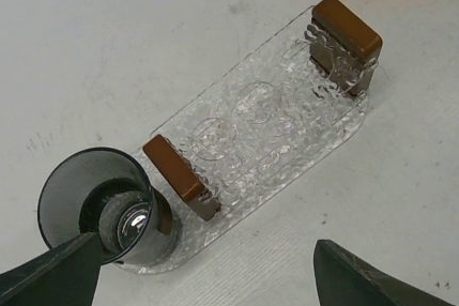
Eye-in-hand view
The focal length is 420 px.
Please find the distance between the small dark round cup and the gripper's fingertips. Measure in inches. 8.1 inches
